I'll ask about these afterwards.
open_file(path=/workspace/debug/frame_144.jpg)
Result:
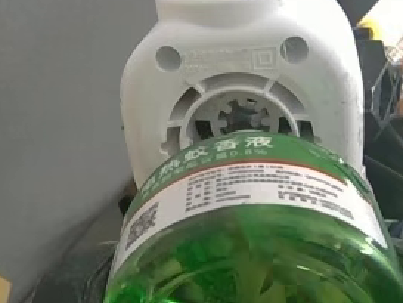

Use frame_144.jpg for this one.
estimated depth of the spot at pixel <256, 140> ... 4 in
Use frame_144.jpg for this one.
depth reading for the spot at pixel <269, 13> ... 5 in
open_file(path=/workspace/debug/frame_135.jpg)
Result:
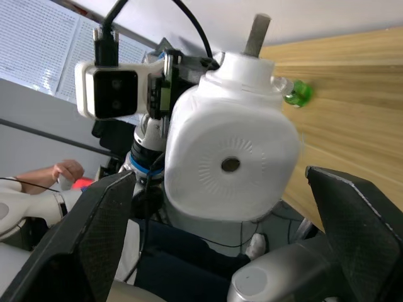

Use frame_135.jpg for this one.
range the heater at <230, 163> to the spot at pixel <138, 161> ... 10 in
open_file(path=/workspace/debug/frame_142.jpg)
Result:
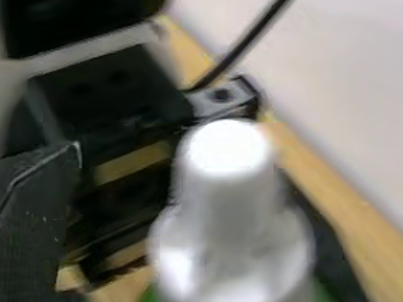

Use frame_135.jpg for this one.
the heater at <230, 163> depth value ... 4 in
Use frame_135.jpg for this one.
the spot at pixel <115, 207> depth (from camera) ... 3 in
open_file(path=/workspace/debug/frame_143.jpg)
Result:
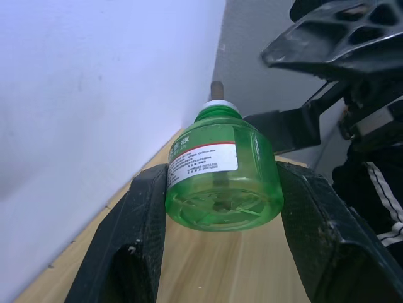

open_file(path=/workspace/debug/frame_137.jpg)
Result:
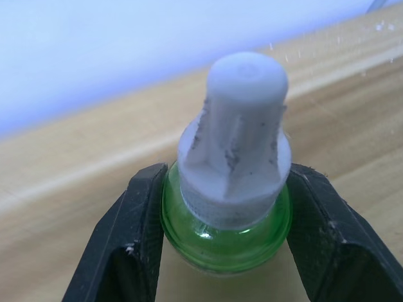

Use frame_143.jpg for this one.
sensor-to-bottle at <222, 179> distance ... 3 in
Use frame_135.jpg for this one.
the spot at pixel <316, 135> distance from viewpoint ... 16 in
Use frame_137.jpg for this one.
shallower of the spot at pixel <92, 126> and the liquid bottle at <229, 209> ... The liquid bottle at <229, 209>
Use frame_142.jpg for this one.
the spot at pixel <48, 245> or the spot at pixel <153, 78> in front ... The spot at pixel <48, 245>
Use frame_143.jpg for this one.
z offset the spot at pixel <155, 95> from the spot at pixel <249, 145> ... 13 in
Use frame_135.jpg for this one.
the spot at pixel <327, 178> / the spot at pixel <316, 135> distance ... 14 in
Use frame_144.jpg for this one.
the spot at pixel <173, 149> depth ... 5 in
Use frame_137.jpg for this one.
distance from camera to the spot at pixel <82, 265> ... 2 in
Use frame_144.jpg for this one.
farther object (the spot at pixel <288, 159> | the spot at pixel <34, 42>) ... The spot at pixel <34, 42>
